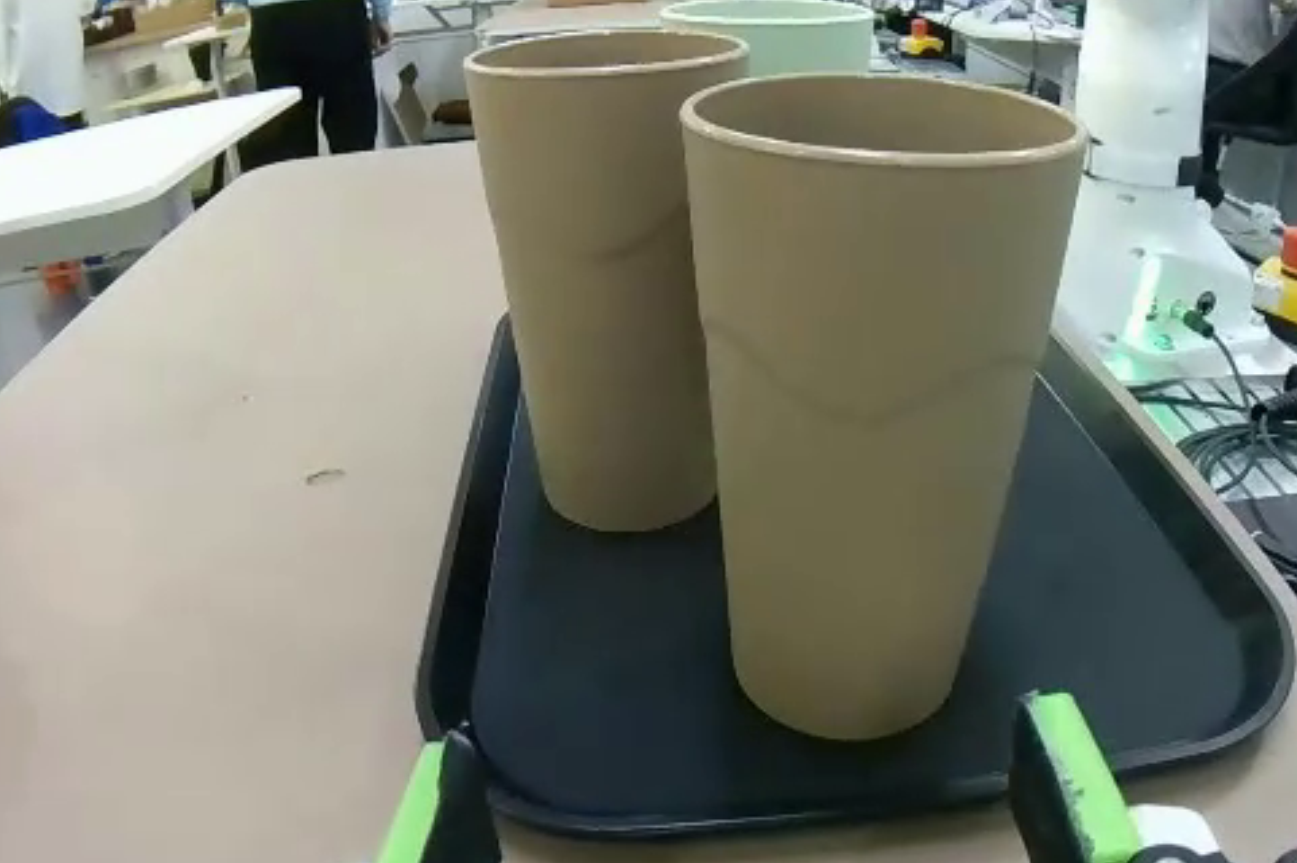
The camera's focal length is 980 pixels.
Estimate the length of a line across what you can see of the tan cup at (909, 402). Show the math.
Real span ≈ 7.1 cm
Edges: (715, 415), (1032, 395)
Span in pixels = √((1032 − 715)² + (415 − 395)²) = 318 px
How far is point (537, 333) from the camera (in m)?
0.300
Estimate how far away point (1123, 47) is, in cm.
66.5
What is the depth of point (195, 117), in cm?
125.6
